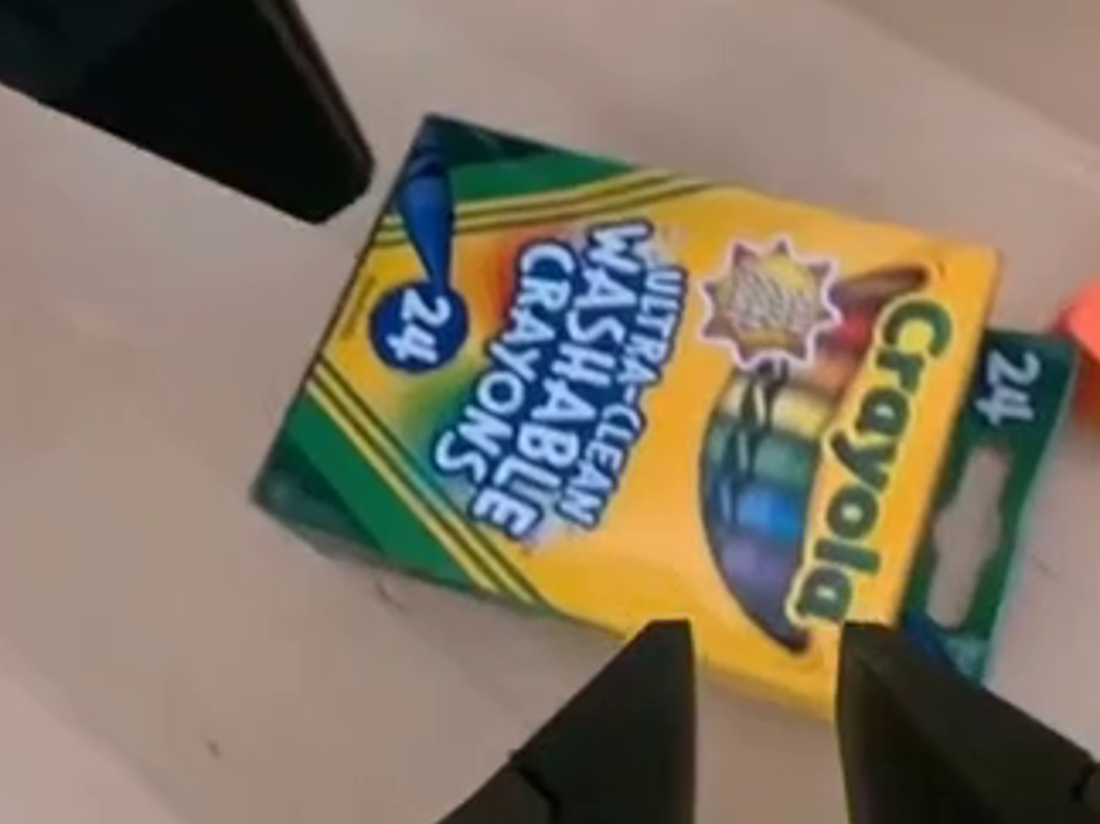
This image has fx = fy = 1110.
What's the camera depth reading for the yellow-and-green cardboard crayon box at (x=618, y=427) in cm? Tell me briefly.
The camera is 16.4 cm from the yellow-and-green cardboard crayon box at (x=618, y=427).
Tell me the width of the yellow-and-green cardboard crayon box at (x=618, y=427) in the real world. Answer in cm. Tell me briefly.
I'd put it at 9.7 cm.
